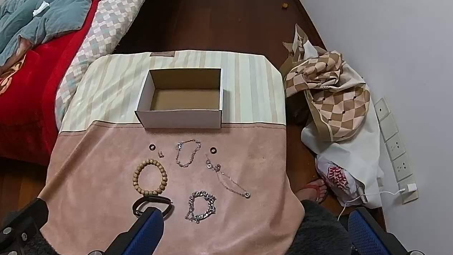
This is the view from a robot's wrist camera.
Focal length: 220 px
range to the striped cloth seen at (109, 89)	47.2 cm.
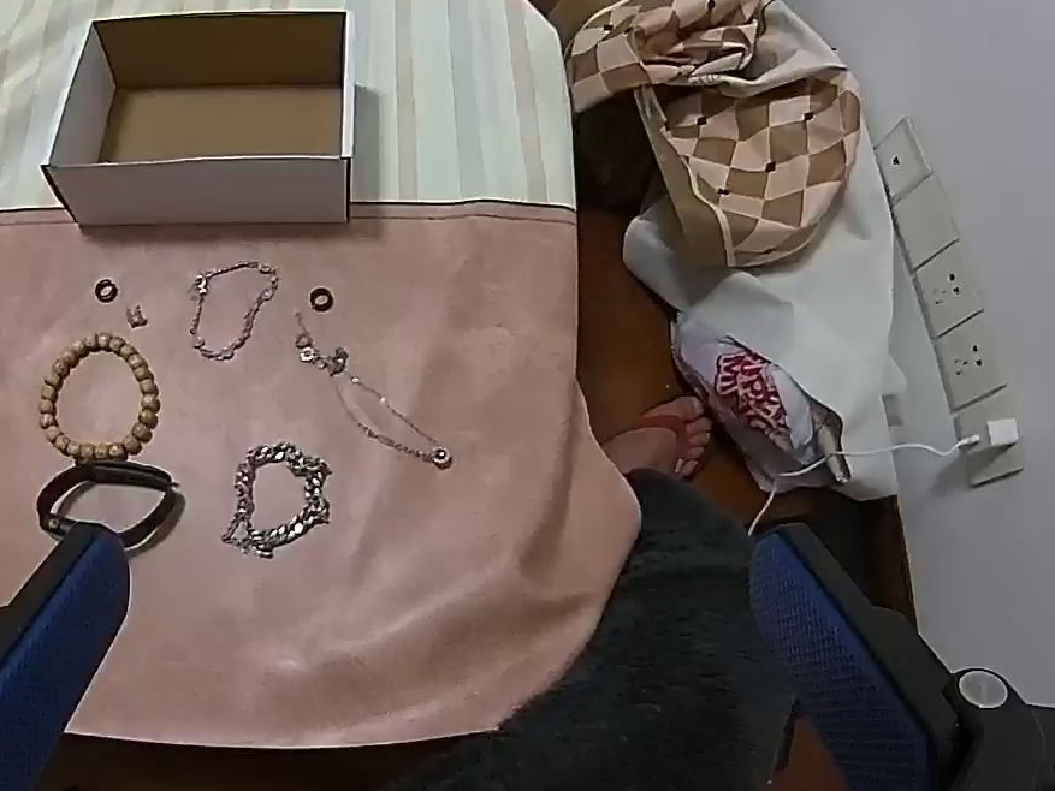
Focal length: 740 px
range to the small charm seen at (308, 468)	38.5 cm.
